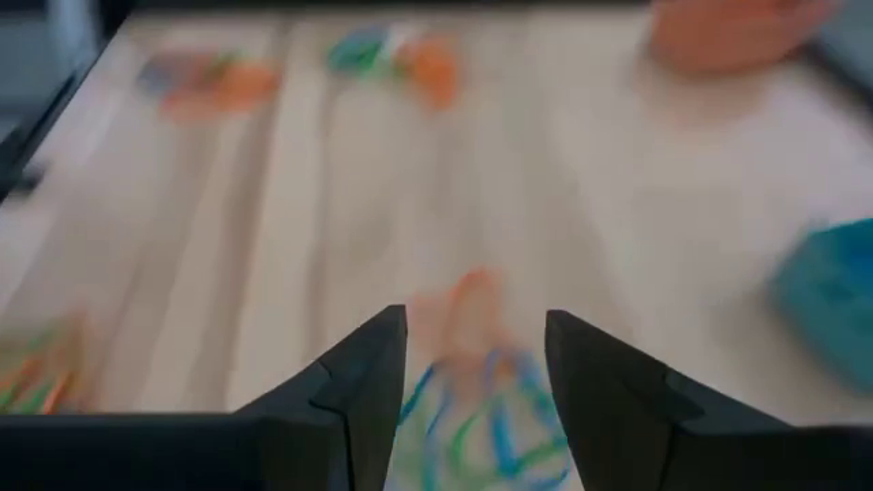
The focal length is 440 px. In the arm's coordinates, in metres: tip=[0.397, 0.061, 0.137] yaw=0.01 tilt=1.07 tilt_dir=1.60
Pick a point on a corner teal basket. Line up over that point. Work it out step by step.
Corner teal basket: at (823, 284)
Where the gripper would land: (469, 469)
Offset right in the image ≈ 0.196 m
Offset up in the image ≈ 0.084 m
Image right, in the arm's axes = (cos(yaw), sin(yaw)) = (cos(0.01), sin(0.01)) = (1.000, 0.010)
Image up, in the arm's axes = (-sin(yaw), cos(yaw)) = (-0.010, 1.000)
Move = offset right * image right + offset up * image up = 0.196 * (1.000, 0.010) + 0.084 * (-0.010, 1.000) = (0.195, 0.086) m
New position = tip + move = (0.397, 0.061) + (0.195, 0.086) = (0.592, 0.147) m
Distance to move = sqrt(0.195^2 + 0.086^2) = 0.213 m
Lined up to begin with (within 0.02 m)? 0.213 >= 0.02, so no
